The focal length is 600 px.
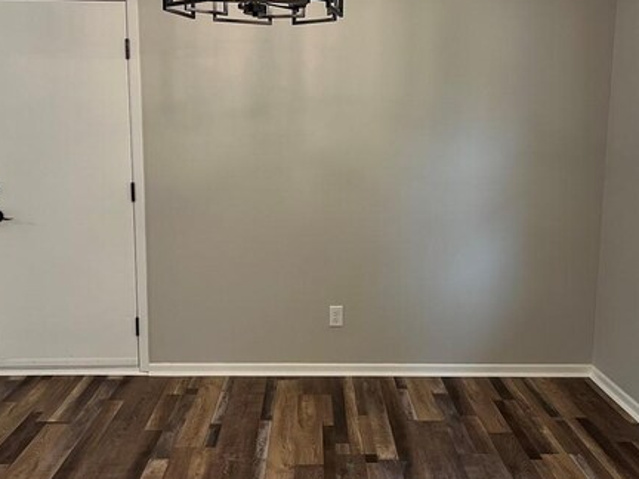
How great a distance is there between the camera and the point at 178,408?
3.14 meters

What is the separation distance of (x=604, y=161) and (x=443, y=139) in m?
0.91

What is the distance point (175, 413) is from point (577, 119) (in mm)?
2657

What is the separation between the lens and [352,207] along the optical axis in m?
3.39

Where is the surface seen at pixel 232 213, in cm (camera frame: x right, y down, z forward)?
(-49, -15, 340)

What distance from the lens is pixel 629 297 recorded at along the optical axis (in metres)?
3.12

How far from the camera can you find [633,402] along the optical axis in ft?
10.1

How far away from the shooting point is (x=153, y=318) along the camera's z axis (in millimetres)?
3512

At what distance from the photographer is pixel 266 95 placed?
3.26 meters

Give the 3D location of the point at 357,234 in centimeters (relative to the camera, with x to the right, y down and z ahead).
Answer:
(21, -3, 342)

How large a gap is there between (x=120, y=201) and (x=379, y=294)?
5.11 feet

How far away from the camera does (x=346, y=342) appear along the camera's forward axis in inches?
139

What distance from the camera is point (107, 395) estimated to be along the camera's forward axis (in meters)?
3.29

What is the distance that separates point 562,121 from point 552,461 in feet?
5.80

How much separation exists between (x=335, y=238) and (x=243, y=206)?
549mm

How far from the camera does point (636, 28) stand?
9.79 feet

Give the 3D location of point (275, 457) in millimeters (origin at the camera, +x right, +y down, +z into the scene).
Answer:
(-191, 956, 2693)

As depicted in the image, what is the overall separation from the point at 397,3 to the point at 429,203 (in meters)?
1.10
